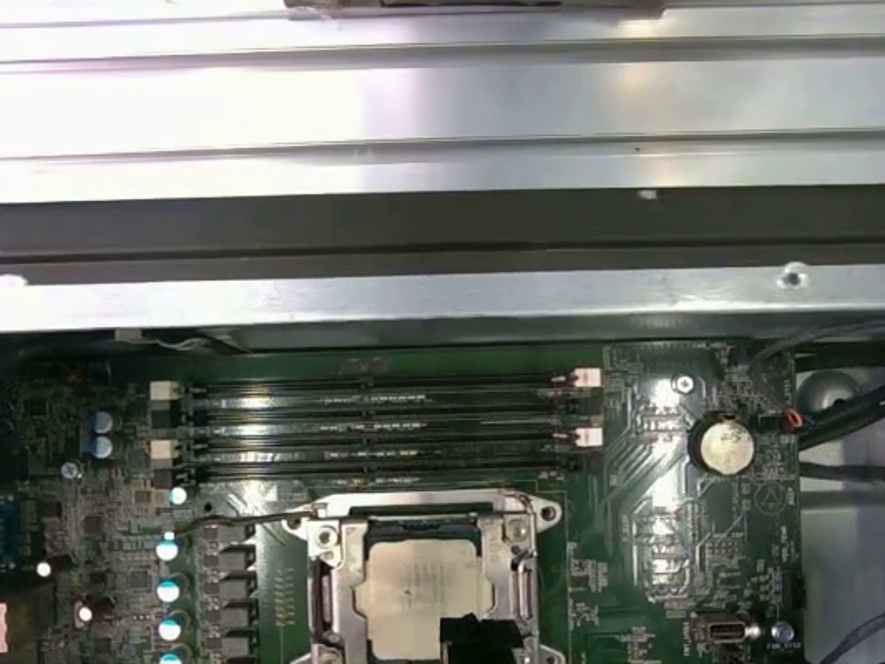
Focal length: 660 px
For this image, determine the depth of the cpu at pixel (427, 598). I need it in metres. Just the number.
0.240
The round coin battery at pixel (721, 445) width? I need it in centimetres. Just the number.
2.5
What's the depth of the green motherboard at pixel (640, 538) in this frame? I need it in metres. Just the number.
0.250
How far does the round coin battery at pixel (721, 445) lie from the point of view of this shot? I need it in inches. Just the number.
9.6
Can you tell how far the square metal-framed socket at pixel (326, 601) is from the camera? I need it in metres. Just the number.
0.242
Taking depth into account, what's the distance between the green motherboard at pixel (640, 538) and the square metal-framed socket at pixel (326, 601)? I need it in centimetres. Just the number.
12.0
